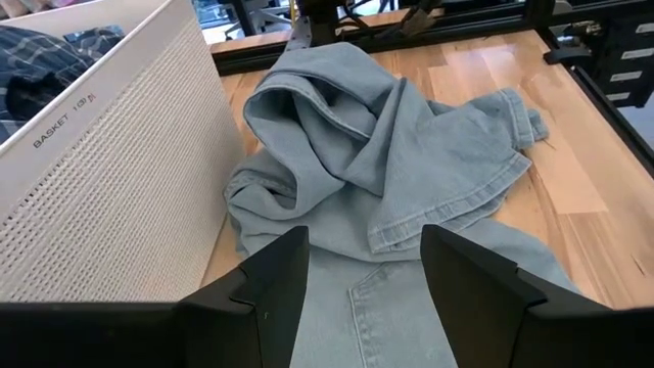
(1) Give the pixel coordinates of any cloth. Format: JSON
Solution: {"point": [378, 153]}
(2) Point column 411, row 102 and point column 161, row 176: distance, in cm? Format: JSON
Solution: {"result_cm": 25.7}
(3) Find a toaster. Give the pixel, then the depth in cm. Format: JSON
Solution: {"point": null, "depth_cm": null}
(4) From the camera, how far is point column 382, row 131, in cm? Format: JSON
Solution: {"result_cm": 32.6}
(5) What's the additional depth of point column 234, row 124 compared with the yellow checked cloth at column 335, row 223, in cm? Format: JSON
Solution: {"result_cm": null}
